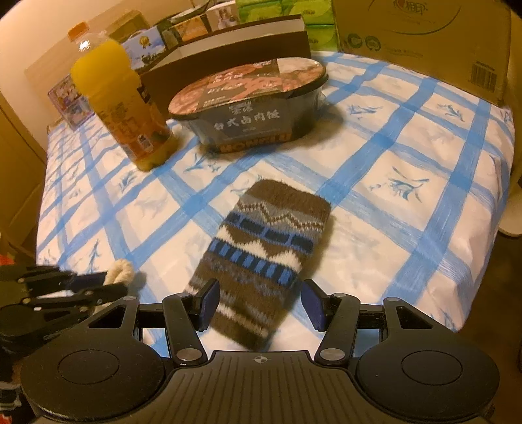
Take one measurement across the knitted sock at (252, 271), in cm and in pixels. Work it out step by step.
Physical size ≈ 14.6 cm
Edges: (220, 334), (295, 188)
Size in the image = √((295 − 220)² + (334 − 188)²) = 164 px
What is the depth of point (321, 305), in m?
0.10
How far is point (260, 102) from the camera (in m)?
0.25
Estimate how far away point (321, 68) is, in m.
0.25
